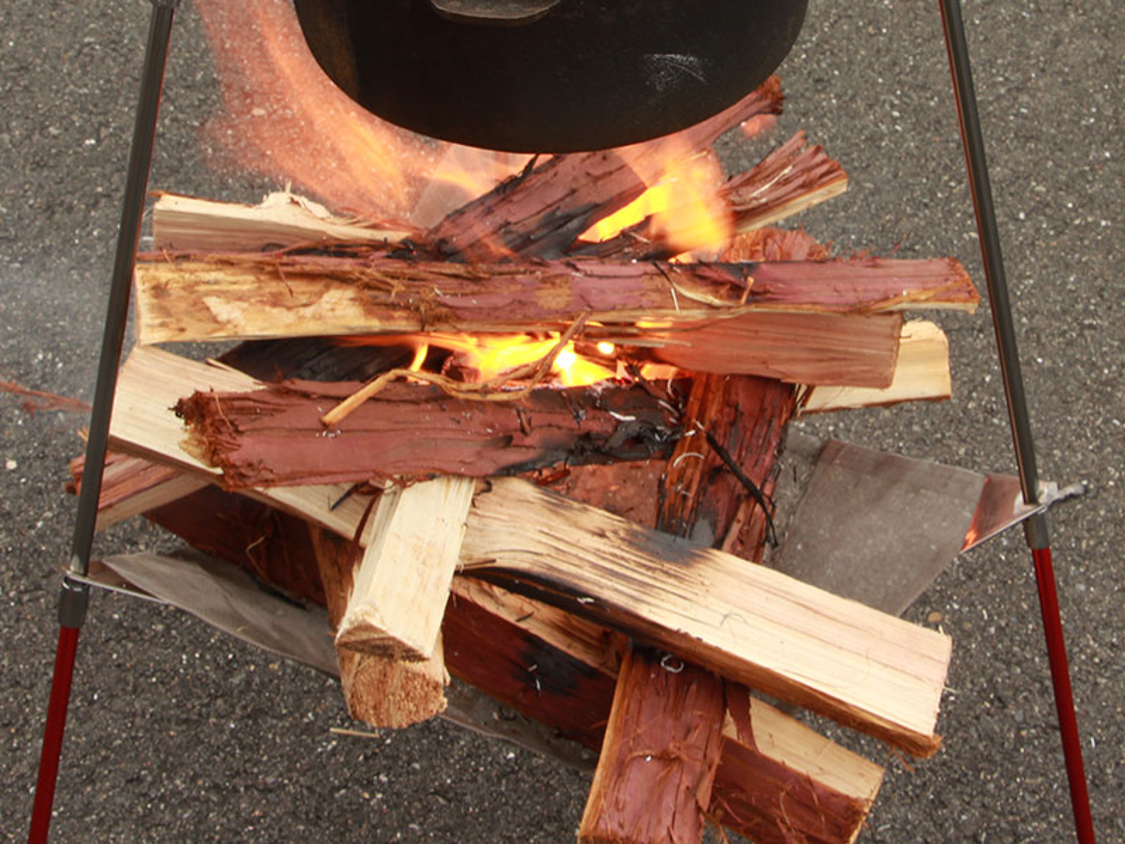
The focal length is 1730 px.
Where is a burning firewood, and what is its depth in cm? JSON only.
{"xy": [509, 294], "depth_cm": 80.3}
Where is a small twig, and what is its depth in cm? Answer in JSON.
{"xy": [746, 484], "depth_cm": 85.4}
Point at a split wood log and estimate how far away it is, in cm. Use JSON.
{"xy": [618, 602], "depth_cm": 78.0}
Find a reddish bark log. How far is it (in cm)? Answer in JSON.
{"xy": [418, 432], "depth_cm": 77.4}
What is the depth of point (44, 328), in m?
1.133
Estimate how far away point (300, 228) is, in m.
0.873
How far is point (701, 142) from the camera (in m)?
0.934
